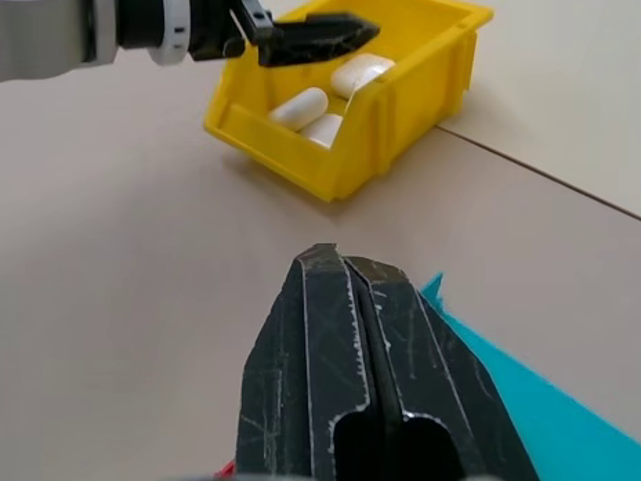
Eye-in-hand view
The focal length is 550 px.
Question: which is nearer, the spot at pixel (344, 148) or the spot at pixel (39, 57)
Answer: The spot at pixel (39, 57)

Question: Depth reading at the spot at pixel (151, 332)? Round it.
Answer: About 12in

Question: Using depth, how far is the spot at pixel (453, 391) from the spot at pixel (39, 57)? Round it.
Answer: About 11in

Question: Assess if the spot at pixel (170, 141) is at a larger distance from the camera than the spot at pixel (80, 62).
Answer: Yep

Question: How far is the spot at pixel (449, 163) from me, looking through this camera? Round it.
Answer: About 15in

